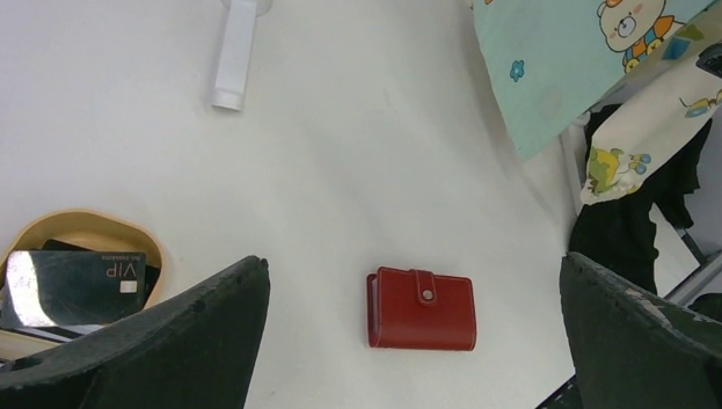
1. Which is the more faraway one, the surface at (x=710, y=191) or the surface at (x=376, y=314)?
surface at (x=710, y=191)
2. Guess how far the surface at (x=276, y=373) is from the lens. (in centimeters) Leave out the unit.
43.5
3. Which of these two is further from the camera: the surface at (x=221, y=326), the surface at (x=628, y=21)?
surface at (x=628, y=21)
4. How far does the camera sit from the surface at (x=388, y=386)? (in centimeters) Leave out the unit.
45.7
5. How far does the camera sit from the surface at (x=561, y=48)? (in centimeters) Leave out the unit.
49.4
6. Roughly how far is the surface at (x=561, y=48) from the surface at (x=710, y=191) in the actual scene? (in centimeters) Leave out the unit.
41.6
